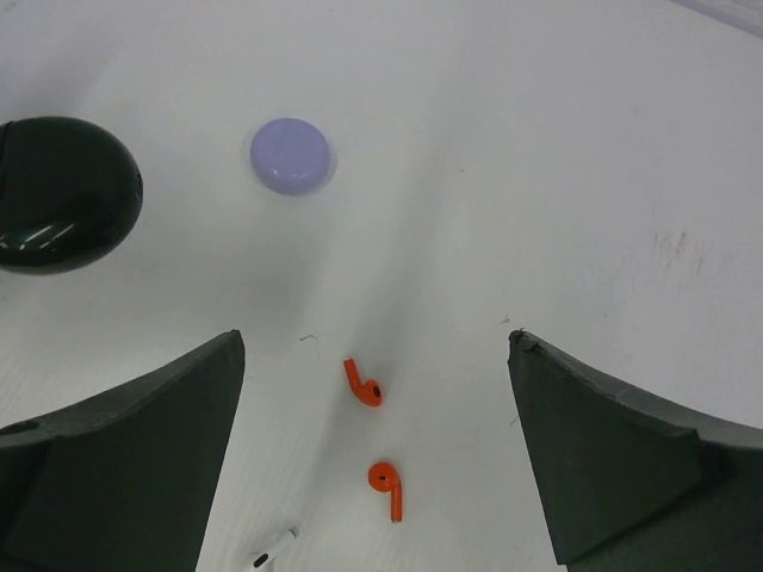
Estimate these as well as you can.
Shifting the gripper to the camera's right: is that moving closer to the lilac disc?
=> no
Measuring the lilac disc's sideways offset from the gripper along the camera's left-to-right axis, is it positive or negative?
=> negative
